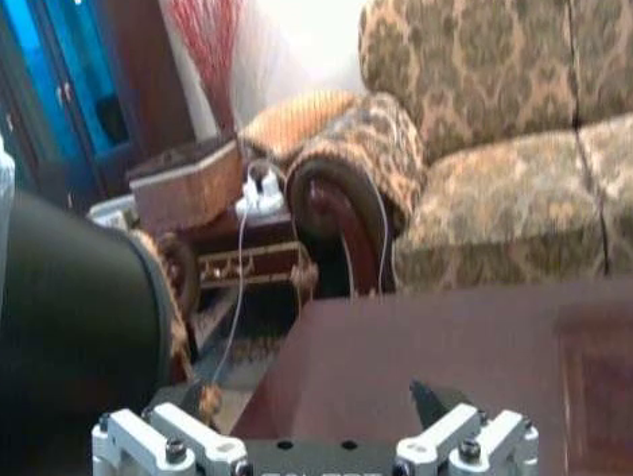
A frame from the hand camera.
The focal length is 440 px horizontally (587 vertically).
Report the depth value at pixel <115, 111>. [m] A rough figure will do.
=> Around 2.2 meters.
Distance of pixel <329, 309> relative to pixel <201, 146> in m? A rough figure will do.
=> They're about 1.1 meters apart.
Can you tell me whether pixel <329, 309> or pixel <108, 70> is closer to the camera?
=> Pixel <329, 309> is closer to the camera.
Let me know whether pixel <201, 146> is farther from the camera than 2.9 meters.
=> no
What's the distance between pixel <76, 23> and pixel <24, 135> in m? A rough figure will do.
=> ~0.8 meters
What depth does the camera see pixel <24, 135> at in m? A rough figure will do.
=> Maybe 2.5 meters.
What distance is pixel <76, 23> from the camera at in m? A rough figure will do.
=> Close to 2.1 meters.
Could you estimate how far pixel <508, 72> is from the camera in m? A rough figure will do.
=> It's about 1.6 meters away.
